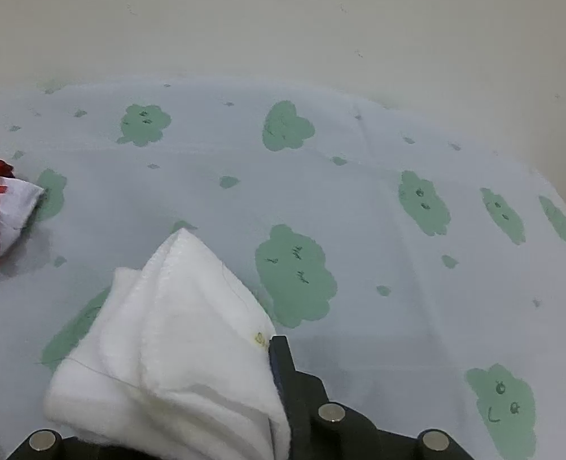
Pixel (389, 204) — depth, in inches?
Roughly 9.7 inches from the viewpoint.
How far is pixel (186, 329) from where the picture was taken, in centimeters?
Depth: 8.4 centimeters.
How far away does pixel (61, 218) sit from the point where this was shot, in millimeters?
Close to 193 millimeters.
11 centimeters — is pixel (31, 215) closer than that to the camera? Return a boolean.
false
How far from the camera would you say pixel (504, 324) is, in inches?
That's 7.3 inches.
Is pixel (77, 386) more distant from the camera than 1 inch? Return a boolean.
true
